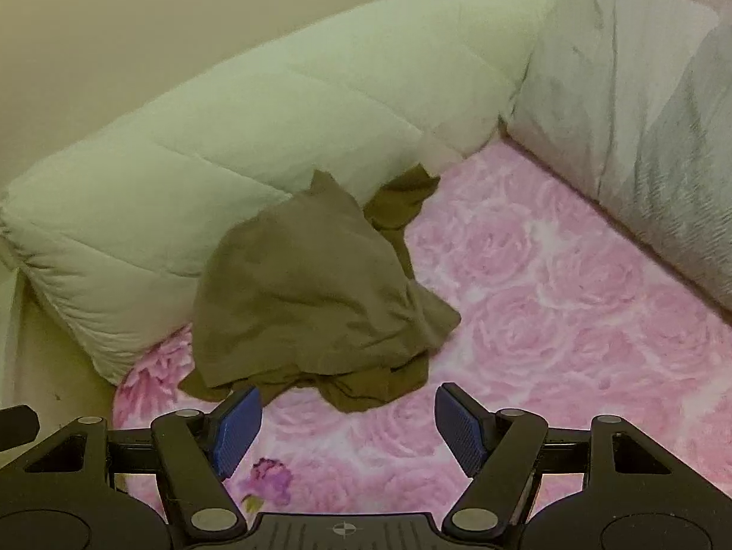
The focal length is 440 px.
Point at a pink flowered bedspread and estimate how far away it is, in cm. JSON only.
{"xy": [575, 328], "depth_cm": 51.5}
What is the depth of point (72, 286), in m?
0.61
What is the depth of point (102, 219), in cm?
59.0
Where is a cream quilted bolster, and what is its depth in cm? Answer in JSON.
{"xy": [112, 226], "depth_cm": 59.6}
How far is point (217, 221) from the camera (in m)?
0.64
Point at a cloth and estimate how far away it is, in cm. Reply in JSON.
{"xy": [307, 295], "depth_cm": 53.2}
